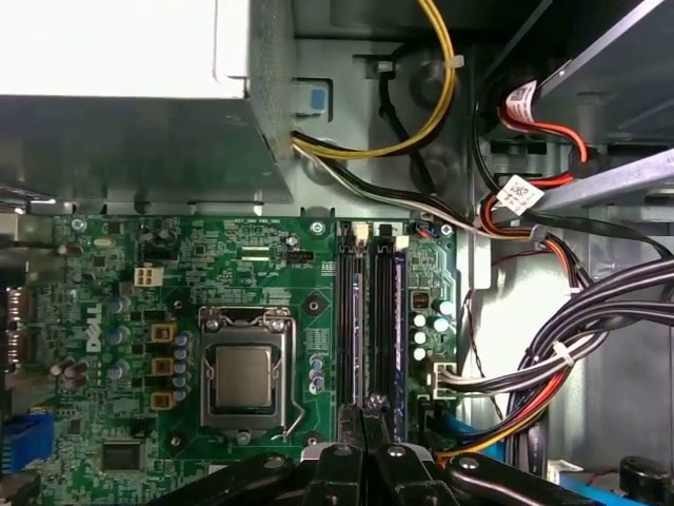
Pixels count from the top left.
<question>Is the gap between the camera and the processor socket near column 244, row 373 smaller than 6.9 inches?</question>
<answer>no</answer>
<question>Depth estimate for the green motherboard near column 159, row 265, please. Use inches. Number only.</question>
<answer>9.1</answer>
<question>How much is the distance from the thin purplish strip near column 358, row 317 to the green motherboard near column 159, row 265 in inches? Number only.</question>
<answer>4.5</answer>
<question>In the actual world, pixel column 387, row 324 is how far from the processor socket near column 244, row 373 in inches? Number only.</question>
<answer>3.2</answer>
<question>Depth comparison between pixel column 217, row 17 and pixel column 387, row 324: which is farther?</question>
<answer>pixel column 387, row 324</answer>
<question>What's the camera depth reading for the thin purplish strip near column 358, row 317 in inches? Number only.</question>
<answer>9.0</answer>
